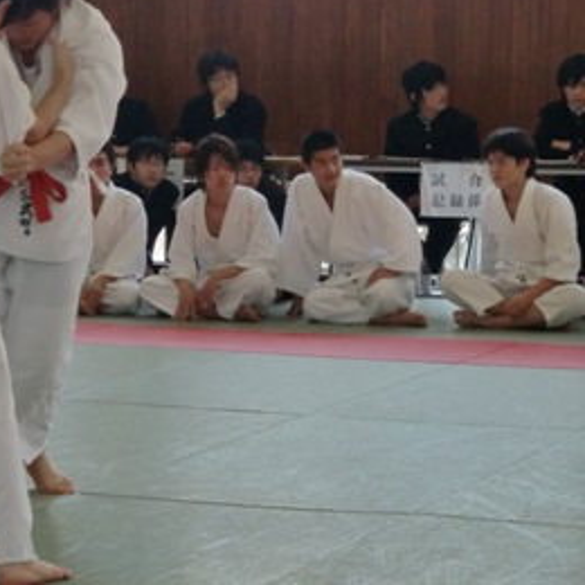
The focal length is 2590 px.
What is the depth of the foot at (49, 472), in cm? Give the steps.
Endpoints: (36, 457), (71, 494)
Actual span ≈ 13.3 cm
Apparent span = √((71 - 36)² + (494 - 457)²) = 51 px
Depth = focal length × actual span / apparent span = 2590 × 13.3 / 51 = 675.4 cm
